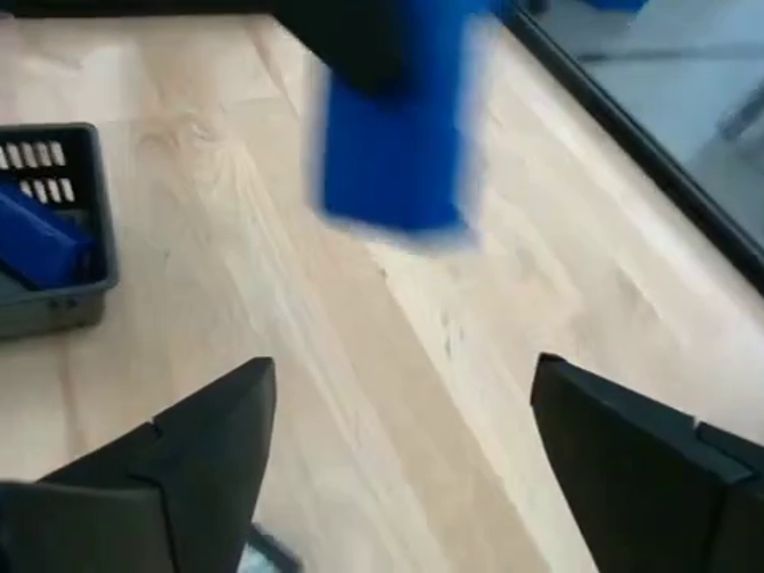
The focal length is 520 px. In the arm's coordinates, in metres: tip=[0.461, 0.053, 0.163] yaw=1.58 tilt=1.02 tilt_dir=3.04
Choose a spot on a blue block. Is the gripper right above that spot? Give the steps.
Blue block: at (34, 239)
Where the gripper would land: (312, 537)
Error right in the picture ≈ -0.150 m
Error up in the picture ≈ 0.121 m
Picture right, in the arm's axes = (cos(yaw), sin(yaw)) = (cos(1.58), sin(1.58)) = (-0.009, 1.000)
Picture up, in the arm's axes = (-sin(yaw), cos(yaw)) = (-1.000, -0.009)
Move = error right × picture right + error up × picture up = -0.150 × (-0.009, 1.000) + 0.121 × (-1.000, -0.009) = (-0.120, -0.151) m
Target = tip + move = (0.461, 0.053) + (-0.120, -0.151) = (0.341, -0.098) m
Length of the move = √((-0.120)² + (-0.151)²) = 0.193 m
Lined up (within 0.02 m)? 0.193 ≥ 0.02, so no
